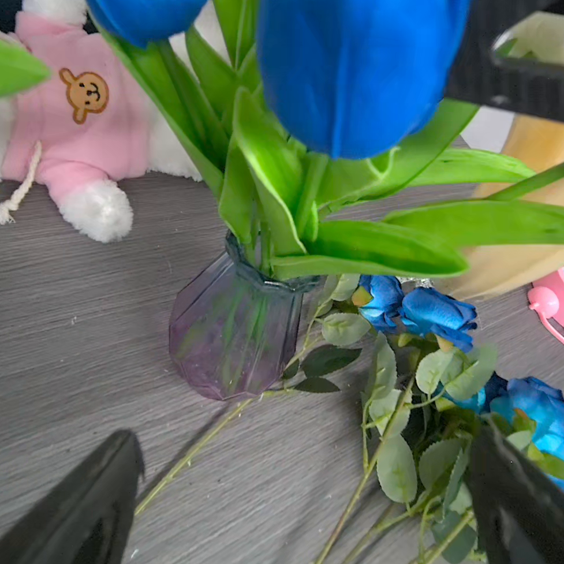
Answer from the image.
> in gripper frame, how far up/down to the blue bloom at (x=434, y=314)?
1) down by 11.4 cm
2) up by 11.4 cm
1
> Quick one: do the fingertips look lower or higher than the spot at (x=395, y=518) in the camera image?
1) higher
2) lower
1
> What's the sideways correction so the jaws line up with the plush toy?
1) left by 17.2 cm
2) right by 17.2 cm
1
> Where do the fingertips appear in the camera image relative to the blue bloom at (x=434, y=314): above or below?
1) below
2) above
1
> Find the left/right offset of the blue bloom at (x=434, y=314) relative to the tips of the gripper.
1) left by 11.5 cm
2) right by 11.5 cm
2
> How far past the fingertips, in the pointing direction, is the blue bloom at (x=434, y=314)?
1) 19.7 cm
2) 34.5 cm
1
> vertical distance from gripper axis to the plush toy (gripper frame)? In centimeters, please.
up by 1.5 cm
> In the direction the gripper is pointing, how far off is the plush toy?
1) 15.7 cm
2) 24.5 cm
2
